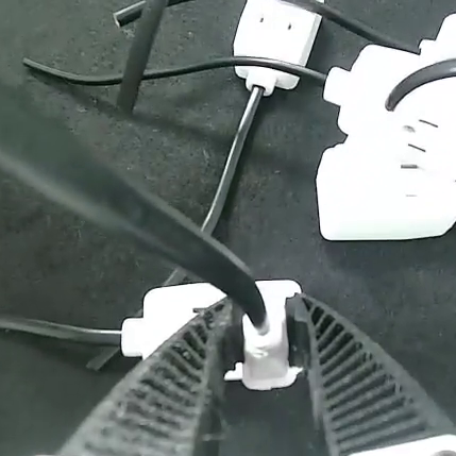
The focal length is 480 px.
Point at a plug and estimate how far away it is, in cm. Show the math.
Position in the image: (375, 197)
Edges: (393, 157), (393, 239)
Size in pixels = 239 - 157 = 82 px
Real size ~ 3.0 cm
Distance from the camera = focal length * real size / size in pixels = 480 * 3.0 / 82 = 17.6 cm
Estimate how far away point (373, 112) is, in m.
0.154
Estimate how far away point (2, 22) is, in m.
0.213
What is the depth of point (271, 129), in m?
0.199
